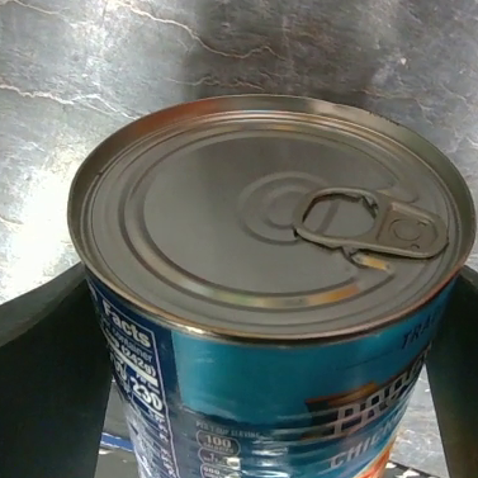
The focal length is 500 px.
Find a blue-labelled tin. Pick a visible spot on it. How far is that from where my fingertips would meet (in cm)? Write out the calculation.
Where the fingertips would meet: pixel (271, 260), depth ≈ 14.9 cm
Blue-labelled tin: pixel (273, 246), depth ≈ 9.7 cm
Forward = object depth − fingertip depth = 9.7 − 14.9 = -5.2 cm
Right of the fingertips ≈ 0.1 cm
Down from the fingertips ≈ -0.9 cm
Straight-line distance = √(forward² + right² + down²) = √((-5.2)² + 0.1² + (-0.9)²) = 5.3 cm
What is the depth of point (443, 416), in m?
0.121
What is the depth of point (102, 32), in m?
0.134
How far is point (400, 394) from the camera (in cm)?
10.5
